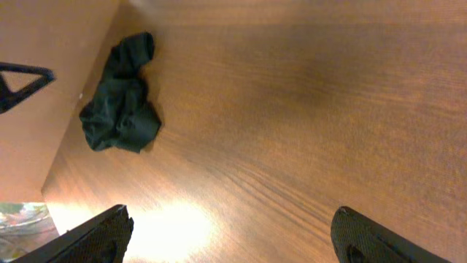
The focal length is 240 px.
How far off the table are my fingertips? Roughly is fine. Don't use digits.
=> twenty-two centimetres
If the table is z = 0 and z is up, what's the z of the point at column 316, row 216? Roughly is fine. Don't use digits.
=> zero centimetres
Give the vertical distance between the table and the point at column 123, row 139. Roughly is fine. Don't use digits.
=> three centimetres
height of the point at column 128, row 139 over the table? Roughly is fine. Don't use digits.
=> three centimetres
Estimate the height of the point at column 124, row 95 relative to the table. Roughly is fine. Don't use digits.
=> four centimetres
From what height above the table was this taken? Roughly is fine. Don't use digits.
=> thirty centimetres
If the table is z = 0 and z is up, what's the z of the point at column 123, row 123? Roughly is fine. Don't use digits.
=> four centimetres
